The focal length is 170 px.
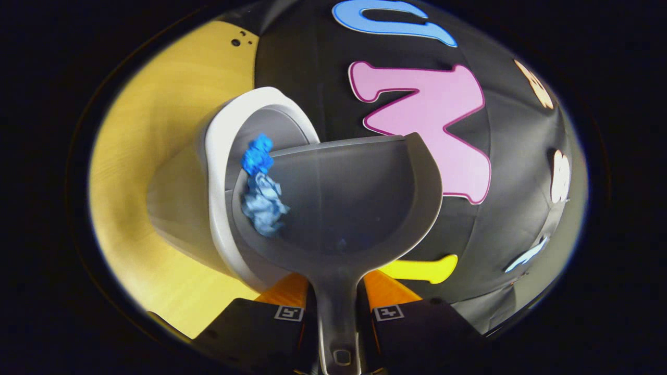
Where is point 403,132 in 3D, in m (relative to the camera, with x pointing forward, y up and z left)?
(0.315, 0.144, -0.147)

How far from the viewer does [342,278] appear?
109 mm

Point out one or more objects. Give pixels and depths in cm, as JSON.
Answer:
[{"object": "garbage bin", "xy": [219, 155], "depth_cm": 8.2}, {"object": "grey dustpan", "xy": [344, 208], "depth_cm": 17.1}]

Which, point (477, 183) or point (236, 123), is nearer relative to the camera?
point (236, 123)

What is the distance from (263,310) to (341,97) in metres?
0.421

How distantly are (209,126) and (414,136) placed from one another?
0.192 m

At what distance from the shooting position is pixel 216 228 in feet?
0.260

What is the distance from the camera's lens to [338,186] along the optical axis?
177 mm

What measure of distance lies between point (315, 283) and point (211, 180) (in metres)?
0.104

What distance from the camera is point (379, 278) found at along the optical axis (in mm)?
106

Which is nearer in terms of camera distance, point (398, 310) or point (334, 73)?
point (398, 310)

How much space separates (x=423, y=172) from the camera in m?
0.148

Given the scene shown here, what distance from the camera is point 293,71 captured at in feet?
1.120

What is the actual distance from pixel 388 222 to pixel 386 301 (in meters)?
0.089

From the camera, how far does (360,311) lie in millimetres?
72

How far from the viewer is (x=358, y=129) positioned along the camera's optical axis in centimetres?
35.1

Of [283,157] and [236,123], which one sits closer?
[236,123]

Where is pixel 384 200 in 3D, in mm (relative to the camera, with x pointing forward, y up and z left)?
(162, -10, -50)
